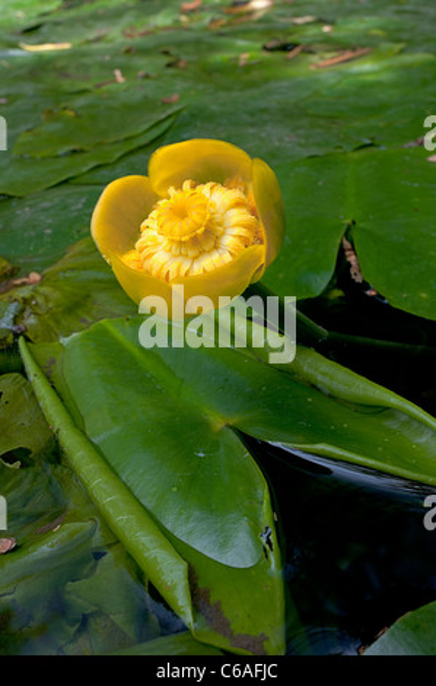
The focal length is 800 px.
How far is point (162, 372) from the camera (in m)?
0.253
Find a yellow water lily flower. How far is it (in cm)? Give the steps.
Position in the image: (191, 222)
Endpoints: (98, 247), (280, 199)
Size in the image = sqrt((280 - 98)^2 + (247 - 199)^2) = 188 px
Actual size ≈ 5.6 cm
Distance from the camera = focal length * actual size / size in the image = 800 * 5.6 / 188 = 23.8 cm
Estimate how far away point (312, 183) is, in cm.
31.2
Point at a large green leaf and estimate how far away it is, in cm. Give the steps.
Position in the image: (174, 555)
Endpoints: (22, 353), (282, 640)
Size in the image = sqrt((282 - 22)^2 + (640 - 353)^2) = 387 px
Actual size ≈ 9.9 cm
Distance from the camera = focal length * actual size / size in the image = 800 * 9.9 / 387 = 20.5 cm
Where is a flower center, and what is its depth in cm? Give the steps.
Position in the image: (196, 229)
Endpoints: (126, 263), (252, 202)
Size in the image = sqrt((252 - 126)^2 + (263 - 202)^2) = 140 px
Actual size ≈ 4.2 cm
Distance from the camera = focal length * actual size / size in the image = 800 * 4.2 / 140 = 24.0 cm
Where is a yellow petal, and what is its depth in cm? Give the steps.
Position in the image: (269, 209)
Endpoints: (263, 161), (274, 259)
Size in the image = sqrt((274 - 263)^2 + (259 - 161)^2) = 99 px
Actual size ≈ 2.8 cm
Distance from the camera = focal length * actual size / size in the image = 800 * 2.8 / 99 = 22.6 cm
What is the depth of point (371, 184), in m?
0.305
